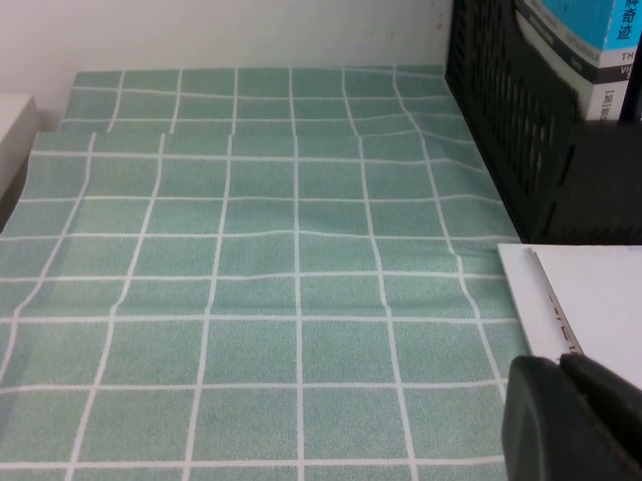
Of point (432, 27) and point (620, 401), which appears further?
point (432, 27)

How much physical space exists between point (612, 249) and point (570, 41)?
0.445ft

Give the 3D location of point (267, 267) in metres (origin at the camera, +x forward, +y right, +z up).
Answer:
(0.382, -0.035, -0.013)

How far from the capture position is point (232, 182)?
17.89 inches

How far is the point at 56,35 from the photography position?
0.57m

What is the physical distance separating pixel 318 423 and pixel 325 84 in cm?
38.9

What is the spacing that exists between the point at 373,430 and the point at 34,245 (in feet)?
0.81

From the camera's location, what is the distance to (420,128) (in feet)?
1.72

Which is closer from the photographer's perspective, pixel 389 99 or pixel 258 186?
pixel 258 186

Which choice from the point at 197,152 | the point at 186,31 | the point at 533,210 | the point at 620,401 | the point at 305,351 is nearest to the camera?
the point at 620,401

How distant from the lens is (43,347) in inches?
12.83

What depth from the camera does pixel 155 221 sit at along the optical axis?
1.361 feet

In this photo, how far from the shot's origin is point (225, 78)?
1.938ft

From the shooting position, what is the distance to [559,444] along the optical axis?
3.21 inches

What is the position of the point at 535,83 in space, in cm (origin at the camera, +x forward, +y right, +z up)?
(38.6, 13.2, 10.3)

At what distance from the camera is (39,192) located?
1.429 ft

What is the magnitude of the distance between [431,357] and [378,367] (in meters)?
0.03

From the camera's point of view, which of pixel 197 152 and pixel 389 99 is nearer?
pixel 197 152

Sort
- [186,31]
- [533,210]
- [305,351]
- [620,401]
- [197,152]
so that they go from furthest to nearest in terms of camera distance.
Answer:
[186,31] → [197,152] → [533,210] → [305,351] → [620,401]

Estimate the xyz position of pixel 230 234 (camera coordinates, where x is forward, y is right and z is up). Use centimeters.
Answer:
(40.7, -6.2, 0.8)

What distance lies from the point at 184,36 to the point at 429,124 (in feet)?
0.81

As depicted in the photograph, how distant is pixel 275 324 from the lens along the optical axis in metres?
0.34

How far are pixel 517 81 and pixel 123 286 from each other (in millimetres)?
290
